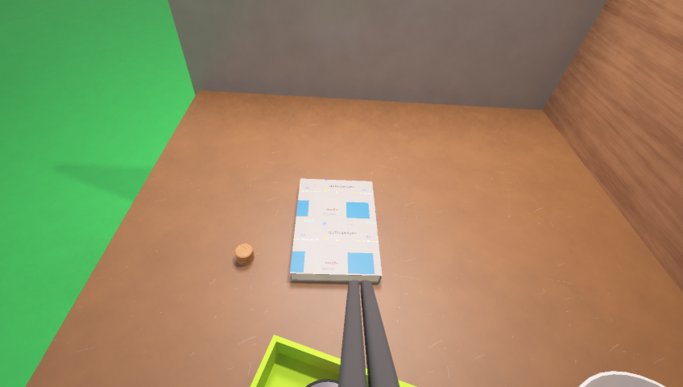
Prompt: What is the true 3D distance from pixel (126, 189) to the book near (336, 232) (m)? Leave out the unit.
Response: 1.35

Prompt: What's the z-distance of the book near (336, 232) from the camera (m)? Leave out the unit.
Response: 0.53

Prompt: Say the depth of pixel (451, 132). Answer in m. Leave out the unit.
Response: 0.78

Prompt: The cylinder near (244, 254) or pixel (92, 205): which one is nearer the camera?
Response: cylinder near (244, 254)

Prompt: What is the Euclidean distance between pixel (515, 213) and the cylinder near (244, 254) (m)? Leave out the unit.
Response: 0.49

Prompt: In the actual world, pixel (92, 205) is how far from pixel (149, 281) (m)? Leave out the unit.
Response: 1.22

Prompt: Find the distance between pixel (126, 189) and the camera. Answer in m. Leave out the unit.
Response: 1.47

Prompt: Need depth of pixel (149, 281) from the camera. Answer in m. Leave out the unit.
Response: 0.47

